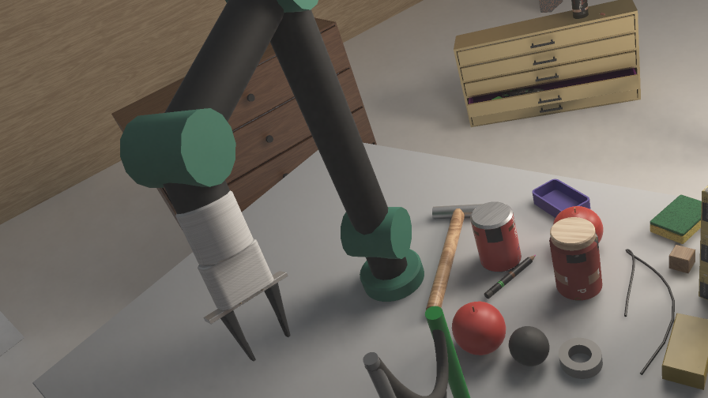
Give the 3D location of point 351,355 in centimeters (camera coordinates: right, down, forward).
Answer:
(-0.5, 26.9, 98.3)

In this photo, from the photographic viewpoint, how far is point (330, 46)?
6.872 ft

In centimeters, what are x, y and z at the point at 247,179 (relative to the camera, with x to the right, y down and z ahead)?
(-39.0, -7.1, 210.8)

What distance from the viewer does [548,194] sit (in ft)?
3.810

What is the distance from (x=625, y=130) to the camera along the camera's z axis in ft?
8.102

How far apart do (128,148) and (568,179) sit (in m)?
0.875

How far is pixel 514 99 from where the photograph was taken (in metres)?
2.677

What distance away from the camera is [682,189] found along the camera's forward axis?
207.5 cm

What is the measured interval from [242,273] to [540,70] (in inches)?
88.82

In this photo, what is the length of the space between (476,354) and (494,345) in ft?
0.118

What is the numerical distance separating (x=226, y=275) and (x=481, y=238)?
47.8 centimetres

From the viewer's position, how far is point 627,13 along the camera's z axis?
7.913ft

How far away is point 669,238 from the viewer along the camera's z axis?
0.971 metres

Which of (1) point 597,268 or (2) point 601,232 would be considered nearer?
(1) point 597,268

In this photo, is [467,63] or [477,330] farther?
[467,63]

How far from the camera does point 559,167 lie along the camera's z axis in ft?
7.899

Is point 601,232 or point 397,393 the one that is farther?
point 601,232

